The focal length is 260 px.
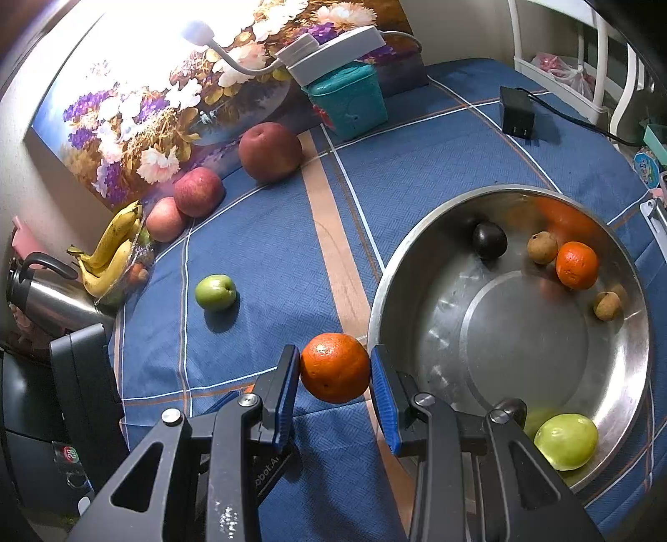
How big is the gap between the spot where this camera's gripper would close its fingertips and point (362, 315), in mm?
68

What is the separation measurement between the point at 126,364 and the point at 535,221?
1.803ft

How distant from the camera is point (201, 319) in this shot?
25.9 centimetres

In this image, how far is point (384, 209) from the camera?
218 mm

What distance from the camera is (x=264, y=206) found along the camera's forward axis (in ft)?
0.926

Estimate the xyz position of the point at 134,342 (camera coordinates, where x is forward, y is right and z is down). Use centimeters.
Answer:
(30.7, -31.1, 8.8)

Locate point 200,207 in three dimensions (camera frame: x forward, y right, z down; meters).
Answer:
(0.308, -0.182, -0.110)

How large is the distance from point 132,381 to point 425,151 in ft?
1.623

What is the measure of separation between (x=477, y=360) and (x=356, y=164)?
22.2cm

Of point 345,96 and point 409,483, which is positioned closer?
point 409,483

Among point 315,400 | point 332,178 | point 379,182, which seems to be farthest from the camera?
point 332,178

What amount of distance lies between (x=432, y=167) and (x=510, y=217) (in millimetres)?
95

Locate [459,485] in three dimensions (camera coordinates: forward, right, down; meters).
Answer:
(0.041, 0.030, 0.047)

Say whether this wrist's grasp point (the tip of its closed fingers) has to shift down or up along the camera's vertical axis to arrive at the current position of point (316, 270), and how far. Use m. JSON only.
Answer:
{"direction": "up", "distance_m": 0.051}

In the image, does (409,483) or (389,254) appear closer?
(409,483)

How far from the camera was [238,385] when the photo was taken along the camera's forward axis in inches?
8.33

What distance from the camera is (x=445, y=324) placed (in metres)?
0.169

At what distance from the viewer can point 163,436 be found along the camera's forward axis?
0.054m

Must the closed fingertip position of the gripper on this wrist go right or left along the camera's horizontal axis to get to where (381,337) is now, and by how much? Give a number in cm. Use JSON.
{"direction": "right", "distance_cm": 2.9}

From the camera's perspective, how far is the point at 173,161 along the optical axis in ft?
1.007

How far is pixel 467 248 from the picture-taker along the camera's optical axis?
176 millimetres

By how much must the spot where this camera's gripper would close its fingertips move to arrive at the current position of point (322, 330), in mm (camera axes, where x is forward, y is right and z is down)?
(70, -9, -2)

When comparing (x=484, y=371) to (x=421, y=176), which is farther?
(x=421, y=176)

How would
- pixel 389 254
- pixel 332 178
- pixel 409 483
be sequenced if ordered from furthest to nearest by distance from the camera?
pixel 332 178 → pixel 389 254 → pixel 409 483

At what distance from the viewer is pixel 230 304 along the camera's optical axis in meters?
0.238

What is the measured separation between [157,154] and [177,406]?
357 mm

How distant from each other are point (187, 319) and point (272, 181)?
19.5 cm
